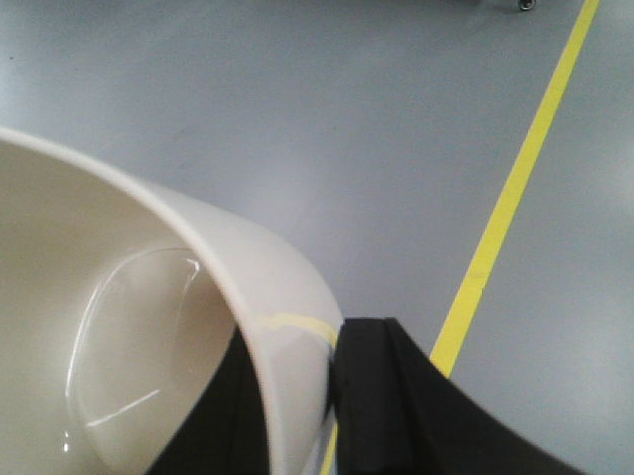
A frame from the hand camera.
Operator: Okay, how far behind the white bin @ x=116, y=328 does pixel x=592, y=419 sit (centimeters)? Tell me briefly.
Robot: I'd say 86.6 cm.
Operator: Okay, how far behind pixel x=116, y=229 does pixel x=356, y=269 sit (centimeters)? Tell me briefly.
Robot: I'd say 115.0 cm.
Operator: Okay, how far behind pixel x=538, y=404 does pixel x=540, y=280 sit (centimeters)? Tell me briefly.
Robot: I'd say 18.3 cm.
Operator: Okay, how far behind pixel x=163, y=365 does pixel x=76, y=36 sit (centimeters)? Tell me briefly.
Robot: I'd say 200.8 cm.
Operator: How far does the white bin @ x=116, y=328 sit from pixel x=540, y=280 (centimeters)? Tell me briefly.
Robot: The distance is about 124.8 cm.
Operator: From pixel x=356, y=269, how far is pixel x=76, y=36 (centimeters)? Tell me briefly.
Robot: Best guess: 175.5 cm.
